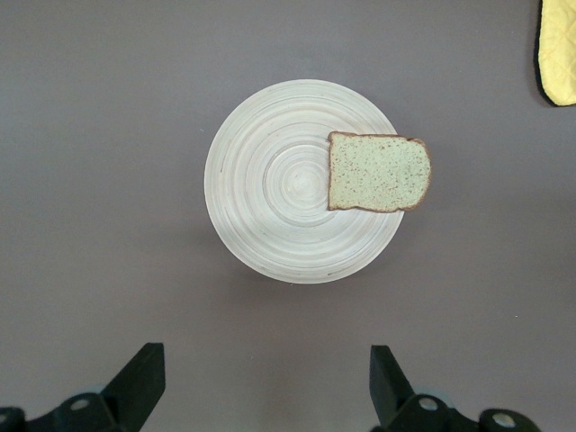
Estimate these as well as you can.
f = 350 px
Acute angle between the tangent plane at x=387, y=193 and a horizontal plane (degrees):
19
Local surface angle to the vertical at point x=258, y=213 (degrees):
77
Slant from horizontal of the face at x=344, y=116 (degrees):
17
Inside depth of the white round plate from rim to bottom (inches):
1.1
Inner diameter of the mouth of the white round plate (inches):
11.0
